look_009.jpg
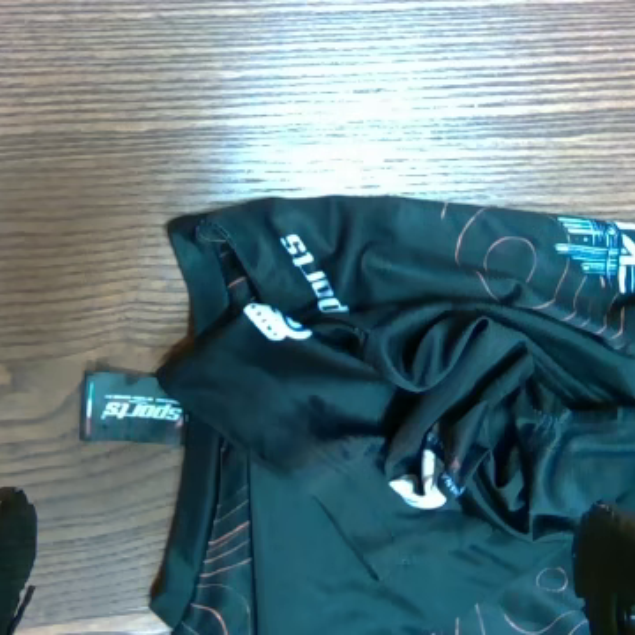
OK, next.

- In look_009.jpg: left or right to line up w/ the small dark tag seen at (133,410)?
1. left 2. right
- 1.
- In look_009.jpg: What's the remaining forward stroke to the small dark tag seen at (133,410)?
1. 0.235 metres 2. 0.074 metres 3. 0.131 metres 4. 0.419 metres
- 3.
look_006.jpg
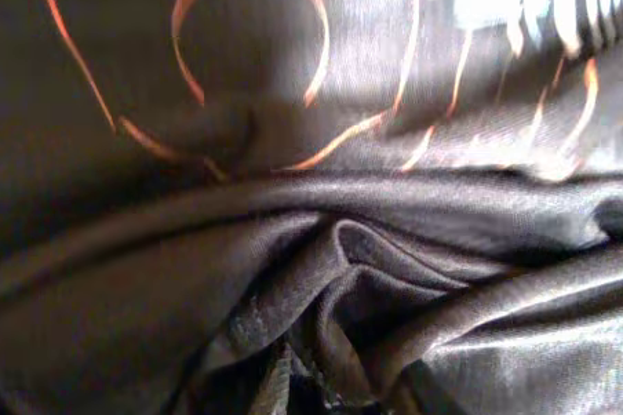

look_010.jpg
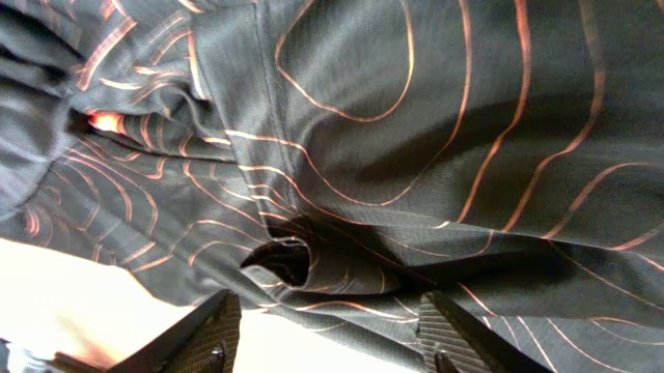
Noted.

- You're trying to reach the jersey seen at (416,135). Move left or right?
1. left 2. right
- 2.
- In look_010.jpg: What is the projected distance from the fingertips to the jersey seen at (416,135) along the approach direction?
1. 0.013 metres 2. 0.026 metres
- 2.
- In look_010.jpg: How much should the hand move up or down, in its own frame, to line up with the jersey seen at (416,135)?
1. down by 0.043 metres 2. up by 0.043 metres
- 2.
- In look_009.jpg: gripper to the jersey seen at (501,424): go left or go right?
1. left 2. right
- 2.
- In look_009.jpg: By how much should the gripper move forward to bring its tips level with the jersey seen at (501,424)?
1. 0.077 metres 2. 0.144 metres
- 2.
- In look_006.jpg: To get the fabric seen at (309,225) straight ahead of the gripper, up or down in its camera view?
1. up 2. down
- 1.
